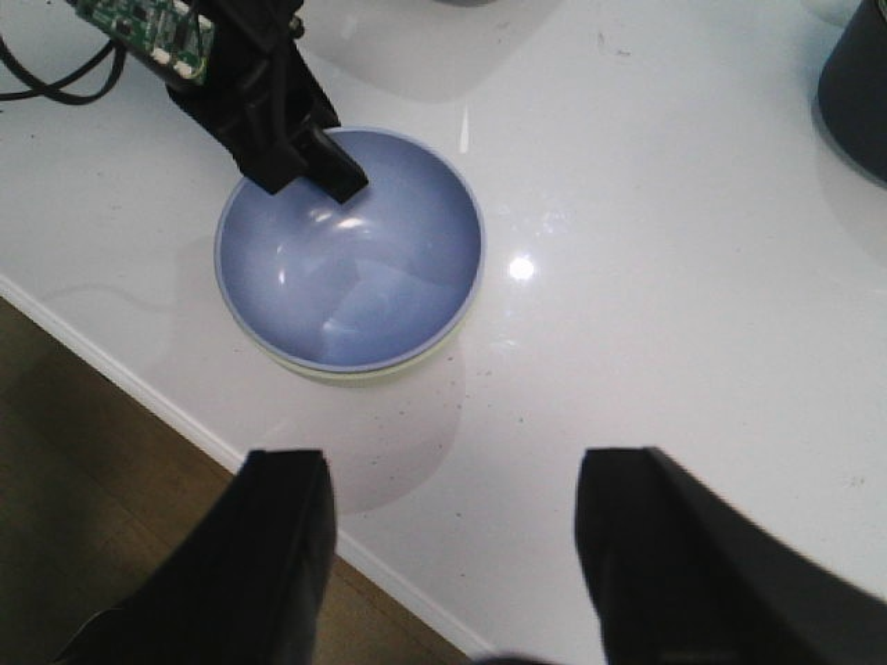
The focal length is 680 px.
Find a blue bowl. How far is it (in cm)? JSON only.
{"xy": [349, 290], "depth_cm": 38.8}
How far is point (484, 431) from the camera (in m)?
0.370
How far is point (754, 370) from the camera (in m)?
0.388
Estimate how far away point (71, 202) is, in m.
0.443
